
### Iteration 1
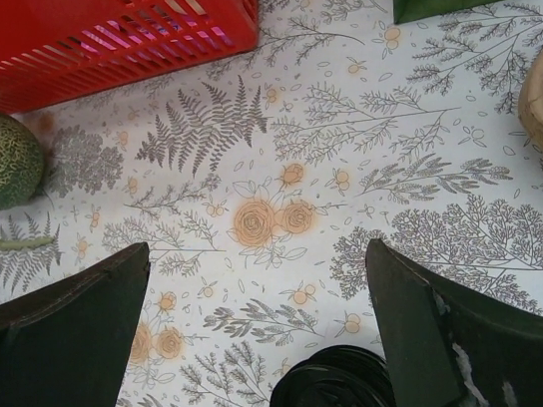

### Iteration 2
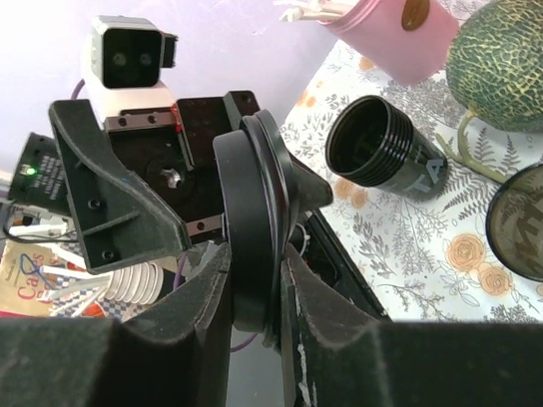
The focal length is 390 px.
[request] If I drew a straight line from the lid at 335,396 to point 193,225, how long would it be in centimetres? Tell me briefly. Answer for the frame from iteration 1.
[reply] About 20.0 cm.
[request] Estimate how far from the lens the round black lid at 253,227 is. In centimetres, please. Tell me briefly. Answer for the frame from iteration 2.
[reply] 12.2 cm.
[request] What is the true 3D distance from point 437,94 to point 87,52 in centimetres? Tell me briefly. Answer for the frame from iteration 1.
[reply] It's about 31.7 cm.
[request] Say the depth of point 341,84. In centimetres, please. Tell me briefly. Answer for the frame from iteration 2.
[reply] Depth: 67.3 cm.
